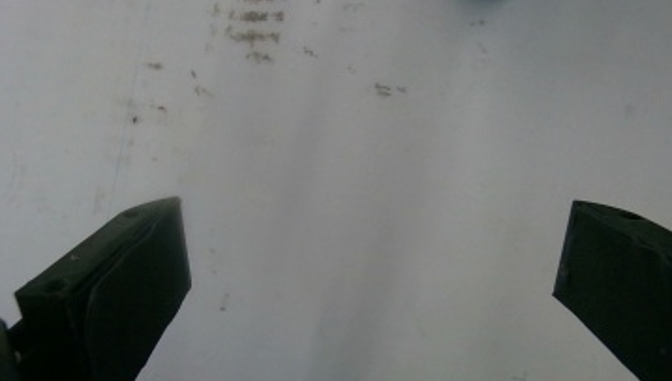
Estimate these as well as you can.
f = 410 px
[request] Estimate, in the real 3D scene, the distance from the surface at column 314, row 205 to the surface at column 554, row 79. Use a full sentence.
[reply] The direct distance between the surface at column 314, row 205 and the surface at column 554, row 79 works out to 13.9 centimetres.
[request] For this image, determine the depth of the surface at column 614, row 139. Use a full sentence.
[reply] Looking through the camera, the surface at column 614, row 139 is about 20.6 centimetres away.
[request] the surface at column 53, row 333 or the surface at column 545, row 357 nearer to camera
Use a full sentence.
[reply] Checking the surface at column 53, row 333 against the surface at column 545, row 357, the one with less depth is the surface at column 53, row 333.
